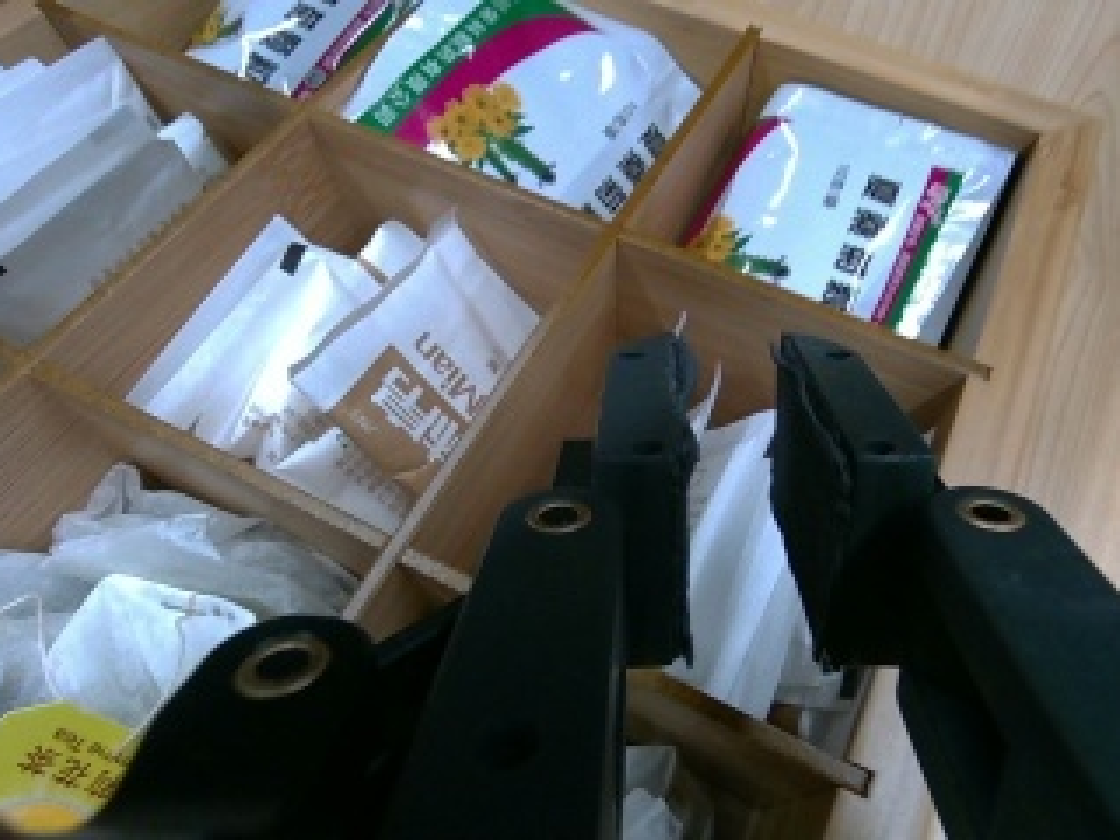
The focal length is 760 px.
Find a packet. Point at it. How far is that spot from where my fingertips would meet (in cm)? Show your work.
Where the fingertips would meet: at (743, 434), depth: about 11.2 cm
Packet: at (848, 211), depth: about 16.5 cm
Ahead = object depth - fingertip depth = 16.5 - 11.2 = 5.3 cm
Right of the fingertips: about 2.8 cm
Down from the fingertips: about -4.7 cm
Distance = sqrt(ahead^2 + right^2 + down^2) = sqrt(5.3^2 + 2.8^2 + (-4.7)^2) = 7.6 cm
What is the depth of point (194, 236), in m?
0.138
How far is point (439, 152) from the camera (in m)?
0.159
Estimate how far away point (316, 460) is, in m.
0.134
